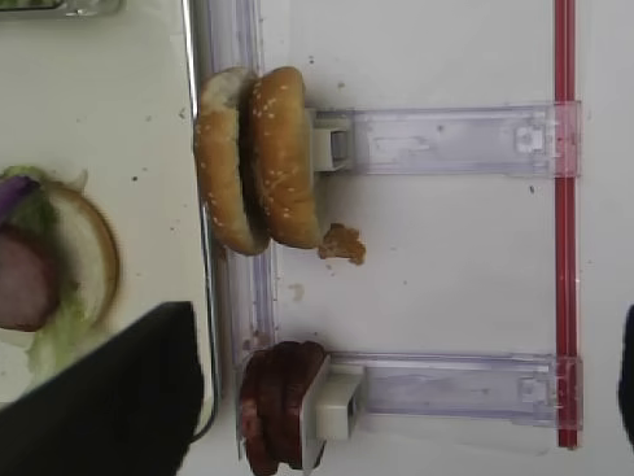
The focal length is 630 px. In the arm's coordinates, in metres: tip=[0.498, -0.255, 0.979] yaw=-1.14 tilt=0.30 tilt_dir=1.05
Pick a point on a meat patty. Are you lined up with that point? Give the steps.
Meat patty: pixel (26, 278)
Spot straight below the gripper: (480, 187)
Gap right in the image ~ -0.228 m
Gap up in the image ~ -0.048 m
Image right, in the arm's axes = (cos(yaw), sin(yaw)) = (cos(-1.14), sin(-1.14)) = (0.418, -0.909)
Image up, in the arm's axes = (-sin(yaw), cos(yaw)) = (0.909, 0.418)
Move = gap right * image right + gap up * image up = -0.228 * (0.418, -0.909) + (-0.048) * (0.909, 0.418) = (-0.139, 0.187) m
New position = tip + move = (0.498, -0.255) + (-0.139, 0.187) = (0.359, -0.068) m
Distance to move = sqrt((-0.139)**2 + 0.187**2) = 0.233 m
Lined up (within 0.02 m)? 0.233 >= 0.02, so no
